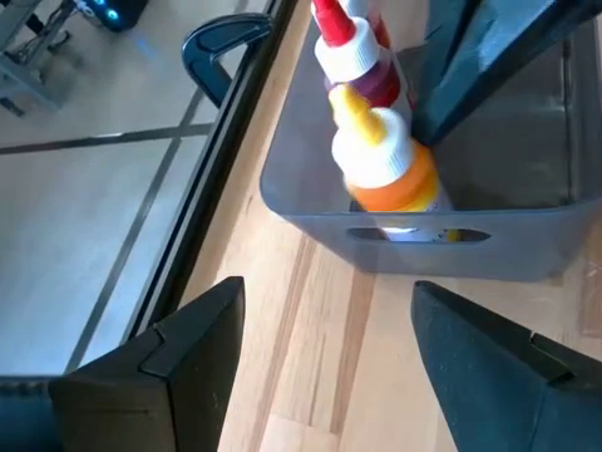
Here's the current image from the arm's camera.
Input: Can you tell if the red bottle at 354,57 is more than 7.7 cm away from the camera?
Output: Yes
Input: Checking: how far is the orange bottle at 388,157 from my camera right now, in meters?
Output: Approximately 0.145 m
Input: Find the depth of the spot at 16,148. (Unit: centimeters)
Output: Approximately 289.5 cm
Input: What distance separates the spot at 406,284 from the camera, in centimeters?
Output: Approximately 22.2 cm
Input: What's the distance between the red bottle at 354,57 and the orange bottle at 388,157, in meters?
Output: Approximately 0.063 m
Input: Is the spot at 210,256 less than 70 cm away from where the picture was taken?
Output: Yes
